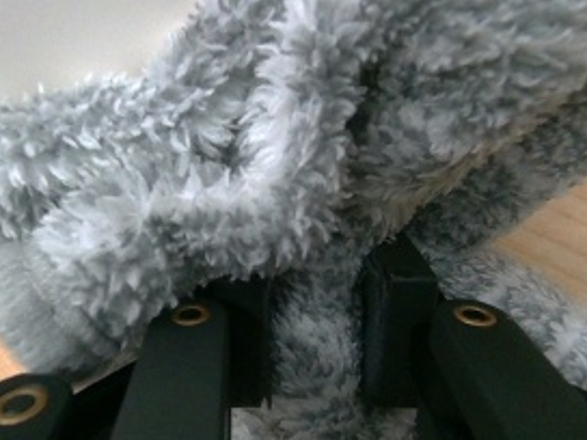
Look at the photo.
[request] How far from the camera would you say the fluffy grey cloth at x=320, y=190 is?
[reply] about 7.0 cm
[request] In this picture, how far from the camera is the spot at pixel x=272, y=108?
[reply] about 6.9 cm
[request] Distance from camera: which is greater, the spot at pixel x=579, y=324 or the spot at pixel x=506, y=22?
[reply] the spot at pixel x=579, y=324
[request] From the spot at pixel x=83, y=221, how far is the fluffy grey cloth at x=320, y=190?
[reply] about 3.6 cm
[request] Find the distance between the spot at pixel x=83, y=221 and the camera.
[reply] about 6.8 cm
